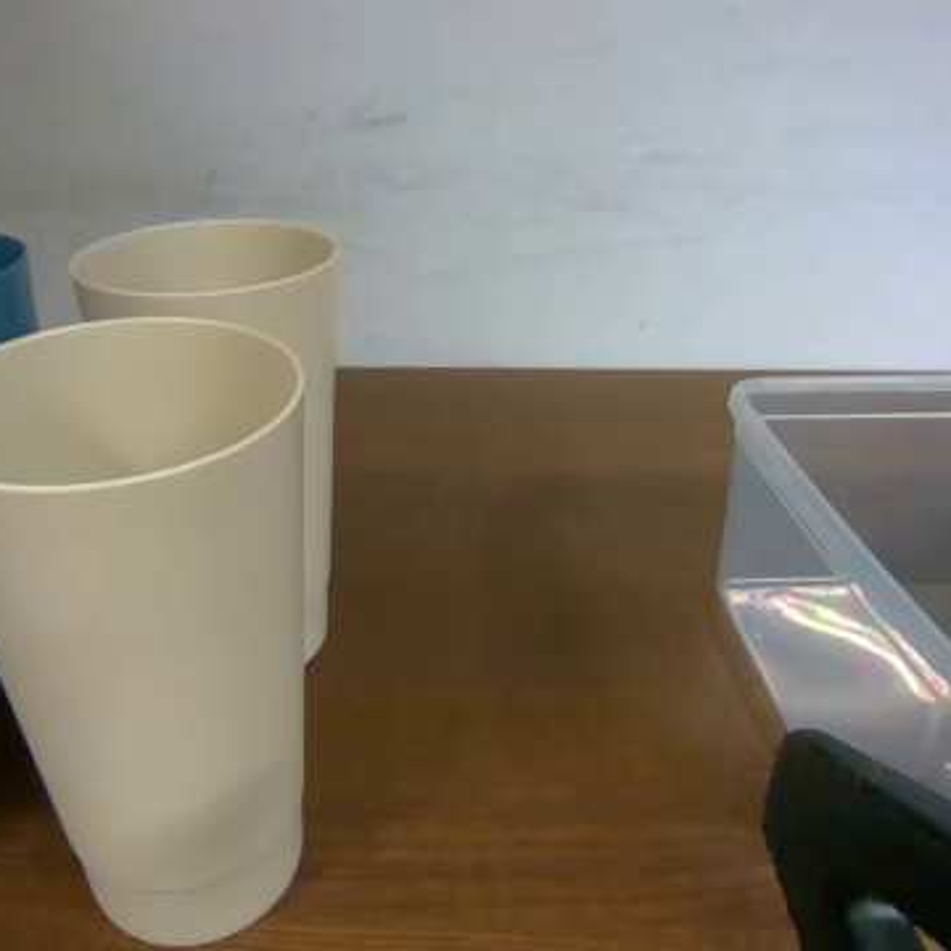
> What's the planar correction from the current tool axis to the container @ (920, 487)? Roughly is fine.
Move the gripper 0.24 meters to the right and 0.10 meters down.
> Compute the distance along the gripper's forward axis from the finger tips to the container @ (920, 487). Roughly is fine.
0.26 meters ahead.
